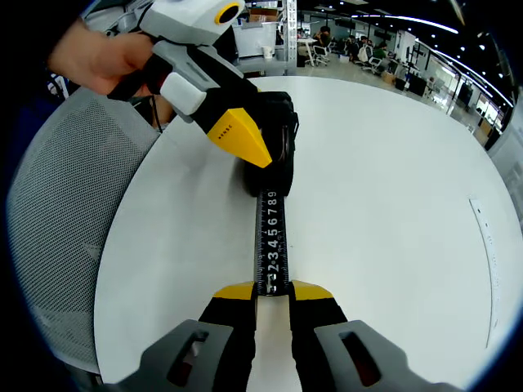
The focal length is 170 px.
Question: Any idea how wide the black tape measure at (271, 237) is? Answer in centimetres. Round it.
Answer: 2 cm.

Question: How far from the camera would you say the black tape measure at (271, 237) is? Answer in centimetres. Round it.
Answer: 13 cm.

